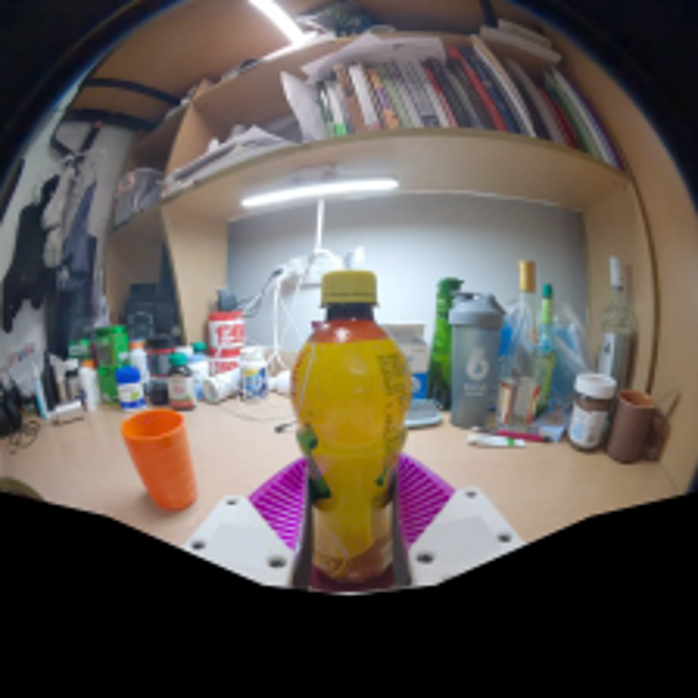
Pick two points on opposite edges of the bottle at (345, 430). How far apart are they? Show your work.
True size ~ 4.3 cm
Edges: (297, 430), (403, 430)
Apparent size = 403 - 297 = 106 px
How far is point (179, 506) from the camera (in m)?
0.201
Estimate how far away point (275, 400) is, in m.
0.557
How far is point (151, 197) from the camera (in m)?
0.518
